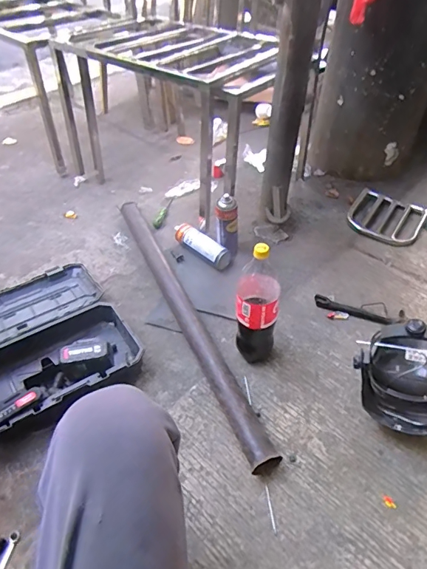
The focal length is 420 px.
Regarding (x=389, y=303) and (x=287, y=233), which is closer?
(x=389, y=303)

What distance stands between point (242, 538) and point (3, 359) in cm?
66.5

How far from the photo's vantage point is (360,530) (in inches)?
30.68

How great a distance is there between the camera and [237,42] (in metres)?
1.466

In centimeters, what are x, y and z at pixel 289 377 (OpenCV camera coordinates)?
(18.3, 22.4, 102.1)

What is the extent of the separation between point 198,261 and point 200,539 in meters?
0.772

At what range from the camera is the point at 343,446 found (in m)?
0.883

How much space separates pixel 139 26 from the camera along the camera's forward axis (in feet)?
5.176

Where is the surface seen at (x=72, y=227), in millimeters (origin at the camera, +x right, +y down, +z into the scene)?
(-488, -198, 1457)

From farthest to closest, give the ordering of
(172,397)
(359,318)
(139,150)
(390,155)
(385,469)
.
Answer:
(139,150) → (390,155) → (359,318) → (172,397) → (385,469)

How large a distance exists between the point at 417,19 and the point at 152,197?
1011mm

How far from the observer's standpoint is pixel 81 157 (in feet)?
5.582

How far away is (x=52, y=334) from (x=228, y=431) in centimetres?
50.0

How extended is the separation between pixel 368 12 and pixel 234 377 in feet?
3.759

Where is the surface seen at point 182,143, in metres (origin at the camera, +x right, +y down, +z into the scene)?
(-0.140, -0.626, 1.875)

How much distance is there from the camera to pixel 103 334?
42.96 inches

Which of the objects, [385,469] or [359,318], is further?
[359,318]

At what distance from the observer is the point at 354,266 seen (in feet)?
4.197

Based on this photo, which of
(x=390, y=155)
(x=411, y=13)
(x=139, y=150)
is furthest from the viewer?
(x=139, y=150)

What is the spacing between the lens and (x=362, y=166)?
1.578 metres

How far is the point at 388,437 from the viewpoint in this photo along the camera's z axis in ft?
2.859

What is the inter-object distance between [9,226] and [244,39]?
103.9 cm

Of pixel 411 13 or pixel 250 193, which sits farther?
pixel 250 193
